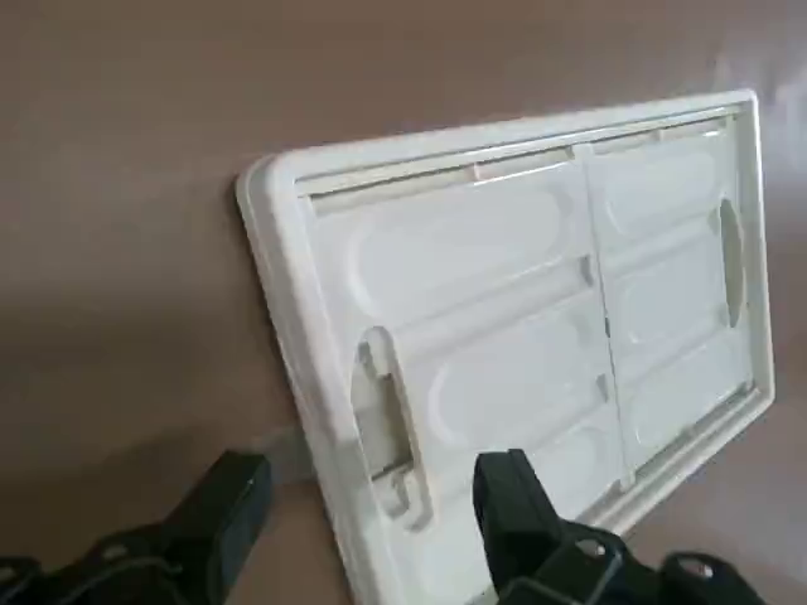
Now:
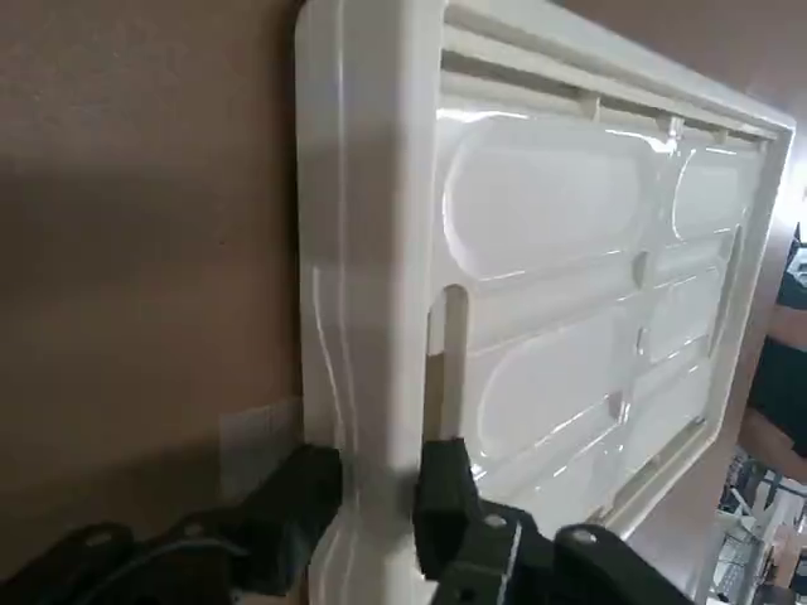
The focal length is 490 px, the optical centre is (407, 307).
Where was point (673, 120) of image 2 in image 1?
[576, 147]
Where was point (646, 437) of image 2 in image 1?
[659, 412]
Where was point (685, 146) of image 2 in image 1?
[603, 159]
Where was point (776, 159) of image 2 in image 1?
[746, 128]
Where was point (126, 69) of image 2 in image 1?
[149, 258]
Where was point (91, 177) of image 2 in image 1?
[142, 317]
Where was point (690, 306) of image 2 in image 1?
[677, 284]
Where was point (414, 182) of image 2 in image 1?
[302, 280]
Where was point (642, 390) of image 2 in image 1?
[634, 369]
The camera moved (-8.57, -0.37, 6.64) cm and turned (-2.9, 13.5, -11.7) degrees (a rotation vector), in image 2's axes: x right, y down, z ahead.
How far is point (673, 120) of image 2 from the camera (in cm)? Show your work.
In image 1: (576, 147)
Lens distortion: small
Corrected for the turn = (576, 147) rotated by (2.9, -13.5, 11.7) degrees = (486, 154)
Parallax in x = 486 - 673 = -187 px
Pixels from centre = 486 - 407 = 79 px
Depth = (focal length * move right - pixels from centre * move ahead) / parallax = (490 * (-8.57) - 79 * 6.64) / (-187) = (-4199.3 - 524.56) / (-187) = -4723.86 / (-187) = 25.3 cm
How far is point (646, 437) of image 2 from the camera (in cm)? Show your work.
In image 1: (659, 412)
Lens distortion: small
Corrected for the turn = (659, 412) rotated by (2.9, -13.5, 11.7) degrees = (505, 412)
Parallax in x = 505 - 646 = -141 px
Pixels from centre = 505 - 407 = 98 px
Depth = (focal length * move right - pixels from centre * move ahead) / parallax = (490 * (-8.57) - 98 * 6.64) / (-141) = (-4199.3 - 650.72) / (-141) = -4850.02 / (-141) = 34.4 cm
